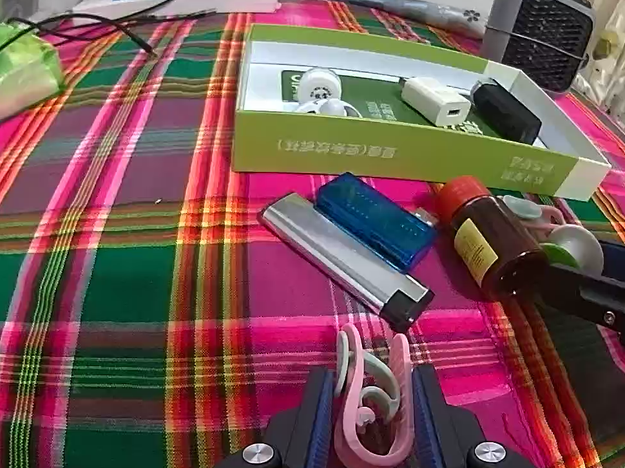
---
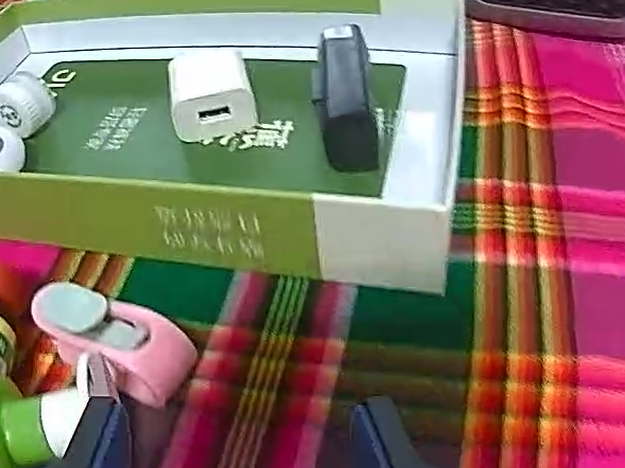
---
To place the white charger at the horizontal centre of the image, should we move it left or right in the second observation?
right

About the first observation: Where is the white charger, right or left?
right

